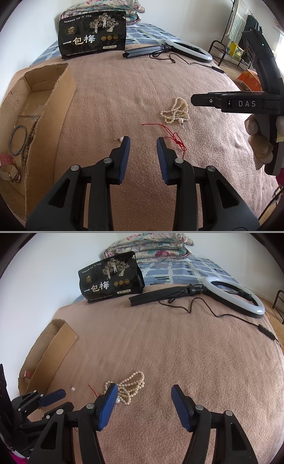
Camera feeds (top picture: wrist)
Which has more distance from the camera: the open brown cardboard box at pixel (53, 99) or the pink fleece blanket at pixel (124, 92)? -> The pink fleece blanket.
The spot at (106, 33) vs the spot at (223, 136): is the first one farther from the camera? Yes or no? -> Yes.
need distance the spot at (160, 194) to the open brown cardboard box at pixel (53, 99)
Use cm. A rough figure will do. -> 19 cm.
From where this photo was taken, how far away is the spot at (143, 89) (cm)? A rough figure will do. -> 22 cm.
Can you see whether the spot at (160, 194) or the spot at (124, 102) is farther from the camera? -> The spot at (124, 102).
